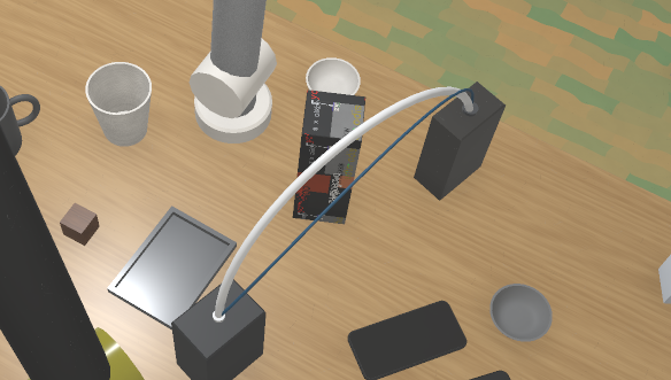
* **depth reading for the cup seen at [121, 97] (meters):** 1.38
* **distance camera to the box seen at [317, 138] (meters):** 1.17
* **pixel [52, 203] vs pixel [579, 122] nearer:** pixel [52, 203]
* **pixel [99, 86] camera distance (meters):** 1.34
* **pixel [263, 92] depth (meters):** 1.40
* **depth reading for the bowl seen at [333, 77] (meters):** 1.47
